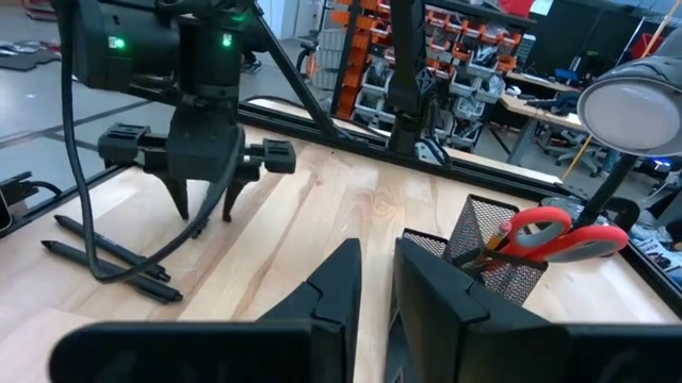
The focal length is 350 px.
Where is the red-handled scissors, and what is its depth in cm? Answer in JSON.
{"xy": [559, 245], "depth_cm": 23.2}
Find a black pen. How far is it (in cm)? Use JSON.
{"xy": [164, 294], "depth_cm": 28.3}
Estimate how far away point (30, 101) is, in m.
2.30
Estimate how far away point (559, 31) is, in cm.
343.4
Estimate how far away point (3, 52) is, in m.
2.86
